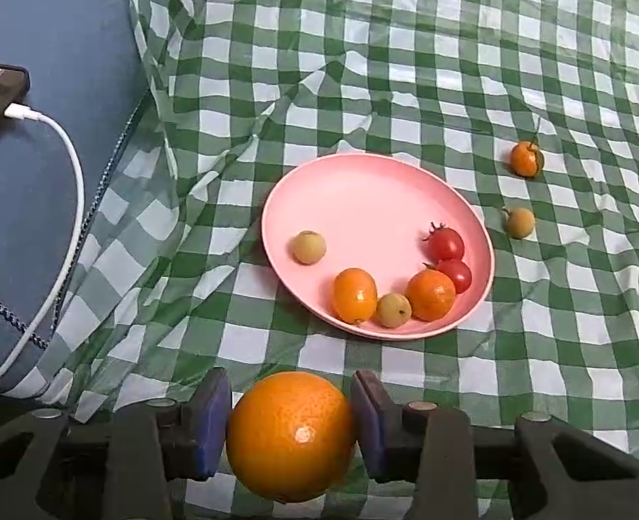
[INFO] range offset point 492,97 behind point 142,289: 0.250 m.
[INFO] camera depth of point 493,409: 0.364 m.
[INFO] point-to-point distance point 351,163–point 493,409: 0.253 m.
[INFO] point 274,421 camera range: 0.119 m.
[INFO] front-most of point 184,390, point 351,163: Point 184,390.
